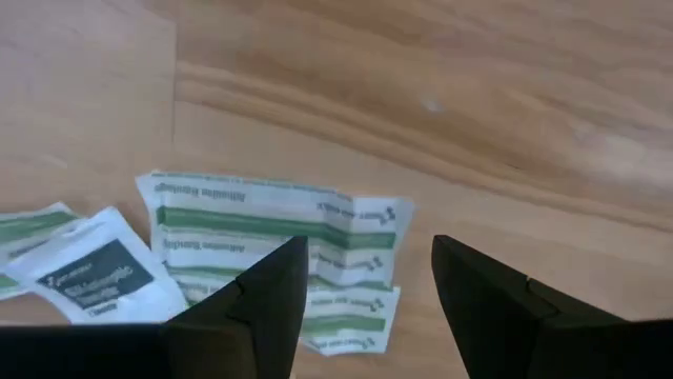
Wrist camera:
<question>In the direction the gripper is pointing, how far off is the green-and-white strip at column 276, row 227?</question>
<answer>0.5in</answer>
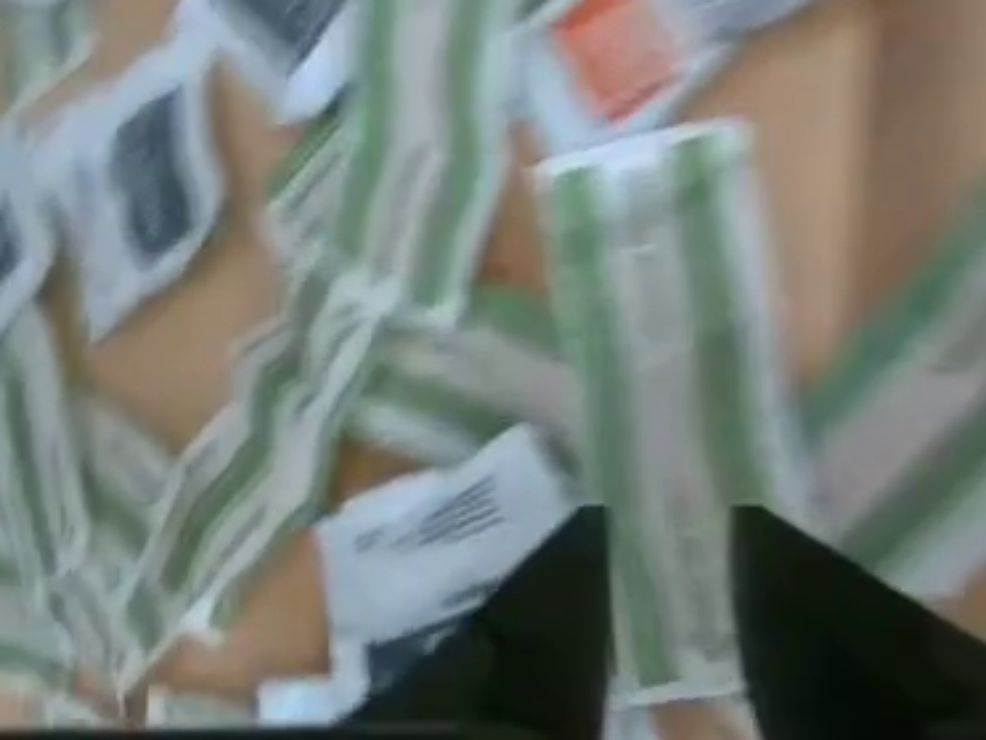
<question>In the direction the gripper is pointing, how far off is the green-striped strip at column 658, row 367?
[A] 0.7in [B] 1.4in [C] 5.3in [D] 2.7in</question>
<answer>B</answer>
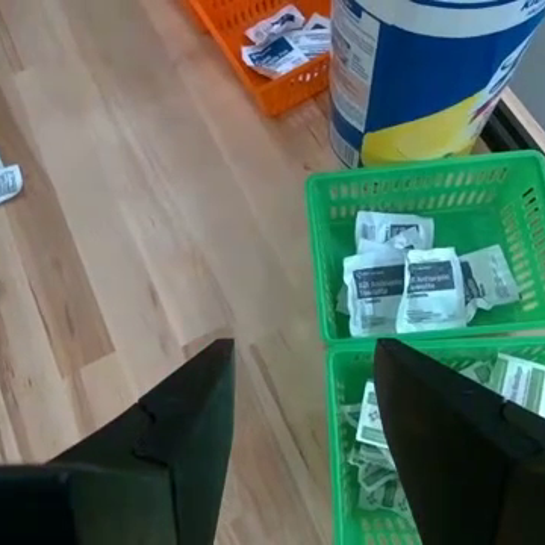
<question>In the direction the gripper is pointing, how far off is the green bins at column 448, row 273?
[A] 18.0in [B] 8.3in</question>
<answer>B</answer>
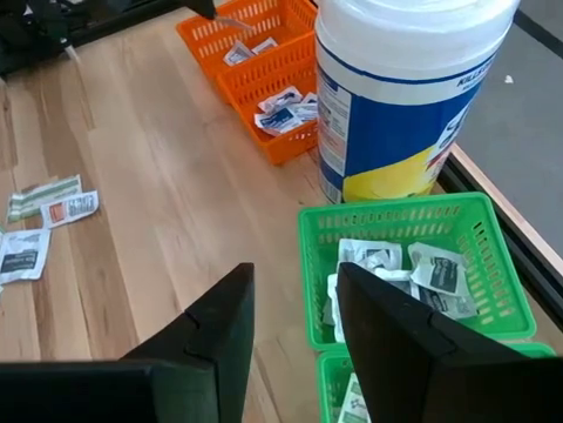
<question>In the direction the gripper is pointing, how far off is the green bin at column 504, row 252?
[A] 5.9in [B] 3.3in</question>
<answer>A</answer>
